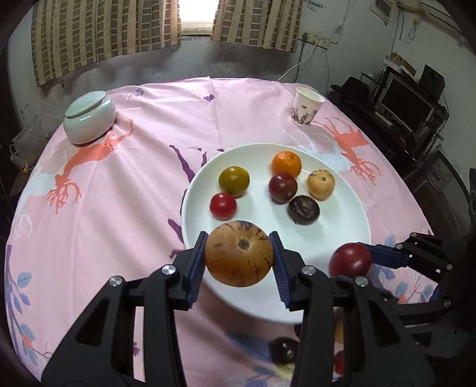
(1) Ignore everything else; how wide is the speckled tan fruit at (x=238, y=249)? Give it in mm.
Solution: It's about 39 mm across.
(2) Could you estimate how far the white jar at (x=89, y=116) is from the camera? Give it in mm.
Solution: 260 mm.
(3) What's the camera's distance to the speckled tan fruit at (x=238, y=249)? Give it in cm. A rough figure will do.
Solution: 9 cm from the camera.
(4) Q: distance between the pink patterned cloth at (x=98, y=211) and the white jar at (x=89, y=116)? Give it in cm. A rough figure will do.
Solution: My estimate is 21 cm.
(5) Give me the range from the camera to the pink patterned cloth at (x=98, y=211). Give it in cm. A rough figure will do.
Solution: I'd say 21 cm.
